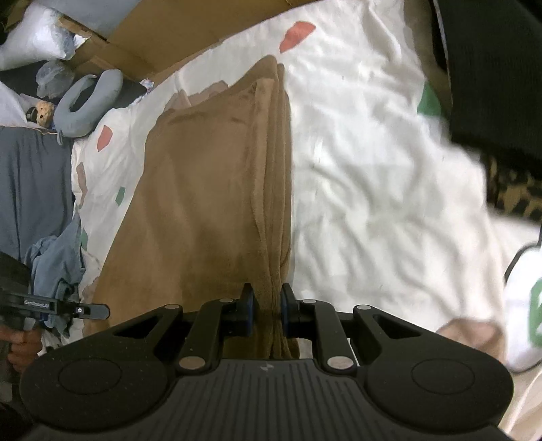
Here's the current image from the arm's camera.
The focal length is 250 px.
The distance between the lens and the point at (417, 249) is sixteen centimetres.
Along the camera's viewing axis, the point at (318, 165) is twenty-three centimetres out.
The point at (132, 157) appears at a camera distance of forty-six centimetres.
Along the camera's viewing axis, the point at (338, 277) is twenty centimetres out.
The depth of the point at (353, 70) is twenty-two centimetres.
